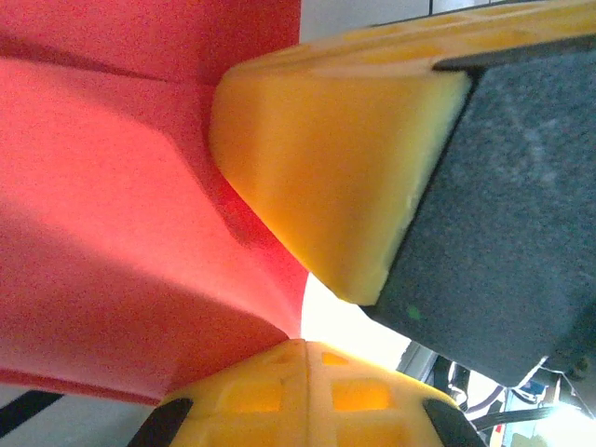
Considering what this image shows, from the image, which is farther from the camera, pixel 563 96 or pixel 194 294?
pixel 194 294

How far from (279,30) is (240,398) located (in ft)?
0.238

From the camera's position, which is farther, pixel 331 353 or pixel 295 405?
pixel 331 353

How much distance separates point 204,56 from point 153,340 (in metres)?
0.049

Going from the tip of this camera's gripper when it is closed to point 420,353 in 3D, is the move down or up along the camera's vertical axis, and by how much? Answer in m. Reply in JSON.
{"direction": "down", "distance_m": 0.041}

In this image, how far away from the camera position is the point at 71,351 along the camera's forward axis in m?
0.055

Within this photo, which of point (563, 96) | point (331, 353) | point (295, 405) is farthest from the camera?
point (331, 353)

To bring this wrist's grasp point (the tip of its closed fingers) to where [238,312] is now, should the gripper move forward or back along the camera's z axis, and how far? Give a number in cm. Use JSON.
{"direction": "back", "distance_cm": 1.7}

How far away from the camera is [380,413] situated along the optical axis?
60mm

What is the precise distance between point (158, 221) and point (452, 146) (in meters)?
0.045

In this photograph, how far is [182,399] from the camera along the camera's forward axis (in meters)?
0.064

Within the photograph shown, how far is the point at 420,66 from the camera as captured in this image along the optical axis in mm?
41

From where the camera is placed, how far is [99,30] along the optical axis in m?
0.048

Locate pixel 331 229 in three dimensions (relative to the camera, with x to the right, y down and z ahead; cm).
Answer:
(0.5, 0.1, 4.9)

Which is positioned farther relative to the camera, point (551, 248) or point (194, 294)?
point (194, 294)

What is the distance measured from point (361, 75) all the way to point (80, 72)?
36 mm

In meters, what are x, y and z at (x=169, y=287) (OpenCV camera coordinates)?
(-0.022, 0.011, 0.064)

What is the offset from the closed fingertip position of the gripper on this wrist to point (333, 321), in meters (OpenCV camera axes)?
(0.011, -0.003, 0.025)

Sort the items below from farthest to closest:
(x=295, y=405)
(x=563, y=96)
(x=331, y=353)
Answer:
1. (x=331, y=353)
2. (x=295, y=405)
3. (x=563, y=96)

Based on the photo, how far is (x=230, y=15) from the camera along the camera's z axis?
64 mm

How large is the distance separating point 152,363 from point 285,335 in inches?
1.35

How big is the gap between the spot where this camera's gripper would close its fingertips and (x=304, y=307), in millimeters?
15

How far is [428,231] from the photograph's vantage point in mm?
44

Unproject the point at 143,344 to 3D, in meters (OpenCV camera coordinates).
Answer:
(-0.026, 0.020, 0.062)

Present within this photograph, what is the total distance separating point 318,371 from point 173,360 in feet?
0.092

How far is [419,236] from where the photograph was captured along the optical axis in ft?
0.146

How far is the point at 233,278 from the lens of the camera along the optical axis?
0.246 feet
